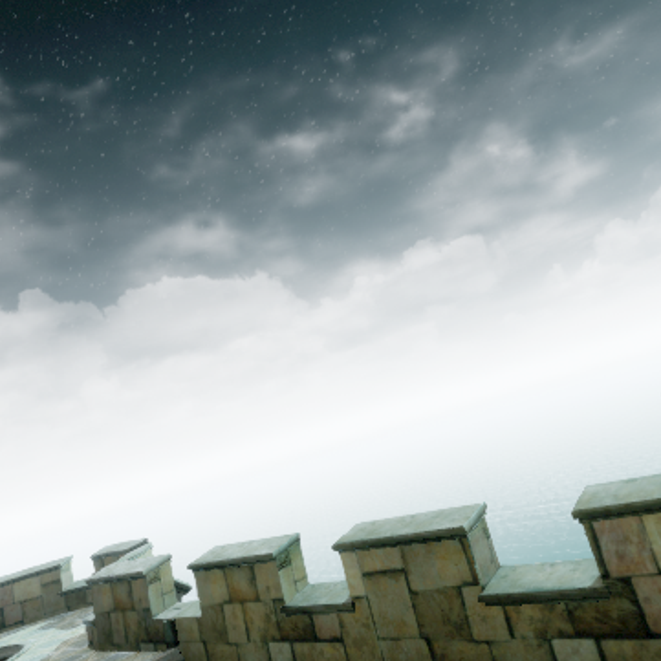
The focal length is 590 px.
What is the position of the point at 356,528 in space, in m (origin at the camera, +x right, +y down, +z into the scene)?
(0.46, 2.97, 9.52)

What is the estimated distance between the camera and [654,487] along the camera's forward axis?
6.44 meters

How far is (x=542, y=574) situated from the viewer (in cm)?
747

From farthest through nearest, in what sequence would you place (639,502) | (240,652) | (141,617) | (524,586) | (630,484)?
(141,617) > (240,652) > (524,586) > (630,484) > (639,502)

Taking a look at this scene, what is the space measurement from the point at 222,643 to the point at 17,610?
12631 millimetres

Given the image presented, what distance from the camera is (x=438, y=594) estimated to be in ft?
26.7

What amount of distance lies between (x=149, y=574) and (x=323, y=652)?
4750 mm

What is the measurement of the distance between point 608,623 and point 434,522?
7.67 ft

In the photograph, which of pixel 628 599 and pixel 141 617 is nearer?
pixel 628 599

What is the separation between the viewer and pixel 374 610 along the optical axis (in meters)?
8.88

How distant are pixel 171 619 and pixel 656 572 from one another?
9127 mm

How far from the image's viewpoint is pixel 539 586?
7239mm

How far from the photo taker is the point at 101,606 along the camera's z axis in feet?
45.7

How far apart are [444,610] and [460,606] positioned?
0.27 metres

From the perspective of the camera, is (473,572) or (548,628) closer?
(548,628)

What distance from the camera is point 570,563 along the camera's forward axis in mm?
7425

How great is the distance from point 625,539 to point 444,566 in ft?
7.97

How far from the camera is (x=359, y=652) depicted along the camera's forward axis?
9103 millimetres

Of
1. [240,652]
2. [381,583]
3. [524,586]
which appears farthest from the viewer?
[240,652]

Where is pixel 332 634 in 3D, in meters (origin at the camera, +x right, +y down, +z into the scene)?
(0.10, 4.43, 9.44)

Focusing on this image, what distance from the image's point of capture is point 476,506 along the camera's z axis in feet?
26.9

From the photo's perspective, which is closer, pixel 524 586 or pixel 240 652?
pixel 524 586

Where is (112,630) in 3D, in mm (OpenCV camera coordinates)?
(-4467, 6172, 13646)
